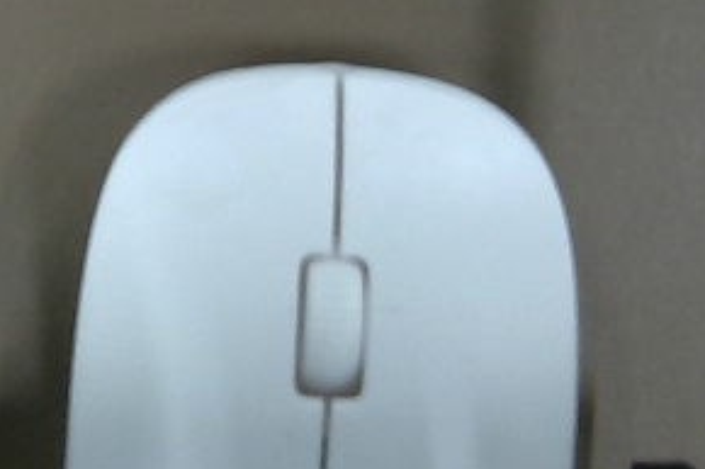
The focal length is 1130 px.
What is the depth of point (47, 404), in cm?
15.1
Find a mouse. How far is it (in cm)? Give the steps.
Pixel: (322, 428)
Endpoints: (74, 366), (577, 366)
Span in the image = 577 − 74 = 503 px
Physical span ≈ 5.8 cm
Distance from the camera = focal length × physical span / span in the image = 1130 × 5.8 / 503 = 13.0 cm
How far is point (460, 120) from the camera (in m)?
0.129
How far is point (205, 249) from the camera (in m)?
0.130
